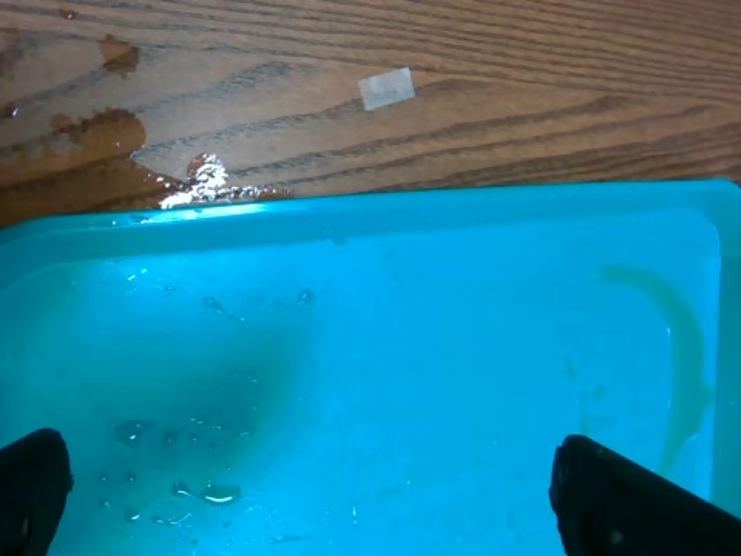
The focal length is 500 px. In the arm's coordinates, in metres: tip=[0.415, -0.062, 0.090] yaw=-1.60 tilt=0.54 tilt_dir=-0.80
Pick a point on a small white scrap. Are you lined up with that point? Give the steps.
Small white scrap: at (386, 90)
Where the gripper would land: (207, 351)
Offset right in the image ~ 0.074 m
Offset up in the image ~ 0.102 m
Image right, in the arm's axes = (cos(yaw), sin(yaw)) = (cos(-1.60), sin(-1.60)) = (-0.029, -1.000)
Image up, in the arm's axes = (-sin(yaw), cos(yaw)) = (1.000, -0.029)
Move = offset right * image right + offset up * image up = 0.074 * (-0.029, -1.000) + 0.102 * (1.000, -0.029) = (0.100, -0.077) m
Target = tip + move = (0.415, -0.062) + (0.100, -0.077) = (0.515, -0.139) m
Distance to move = sqrt(0.100**2 + (-0.077)**2) = 0.126 m
Lined up (within 0.02 m)? 0.126 >= 0.02, so no
